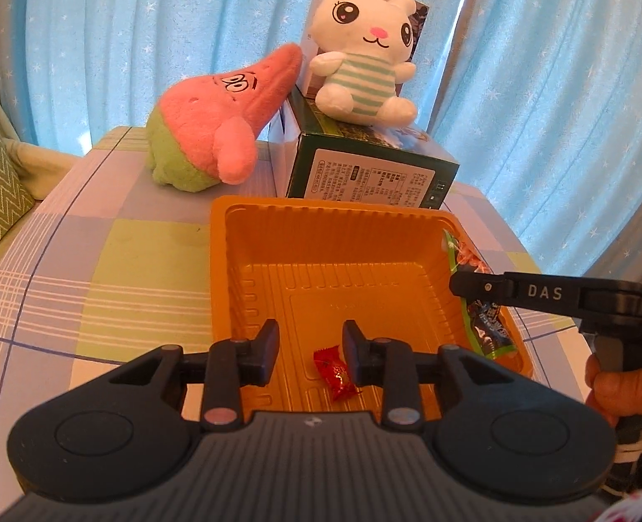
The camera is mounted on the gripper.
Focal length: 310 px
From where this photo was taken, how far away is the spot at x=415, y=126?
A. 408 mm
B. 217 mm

A.

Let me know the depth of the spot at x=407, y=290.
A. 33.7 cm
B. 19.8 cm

A.

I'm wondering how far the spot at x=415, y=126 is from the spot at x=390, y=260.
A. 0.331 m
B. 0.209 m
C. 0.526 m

B.

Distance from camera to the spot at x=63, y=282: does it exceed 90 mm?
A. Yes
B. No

A.

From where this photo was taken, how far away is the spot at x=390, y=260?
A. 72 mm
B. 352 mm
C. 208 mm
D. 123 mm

B.

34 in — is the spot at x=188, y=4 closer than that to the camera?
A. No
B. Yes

B.

